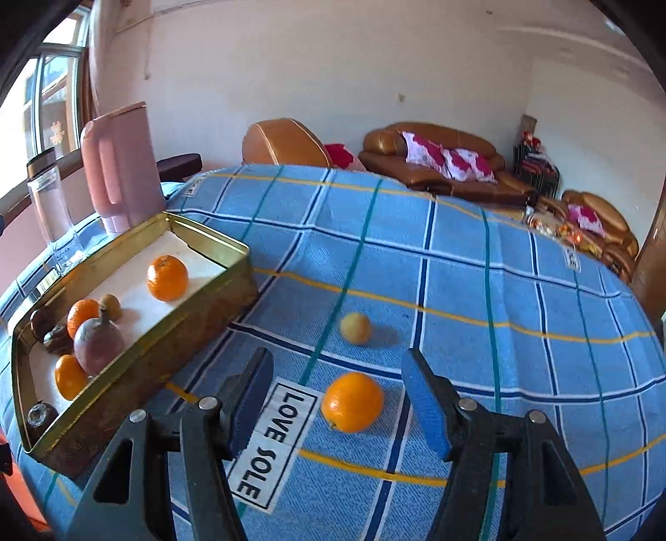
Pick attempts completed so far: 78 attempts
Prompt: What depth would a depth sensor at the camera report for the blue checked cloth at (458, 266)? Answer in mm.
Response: 271

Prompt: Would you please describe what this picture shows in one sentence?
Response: A black two-fingered gripper with blue pads is over a table with a blue checked cloth, with fruit on the cloth and in a gold tray, and brown sofas in the background.

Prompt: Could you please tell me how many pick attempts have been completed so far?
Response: 78 attempts

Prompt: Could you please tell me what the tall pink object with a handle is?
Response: A pink pitcher

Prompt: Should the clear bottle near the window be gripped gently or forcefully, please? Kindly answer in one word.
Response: Gently

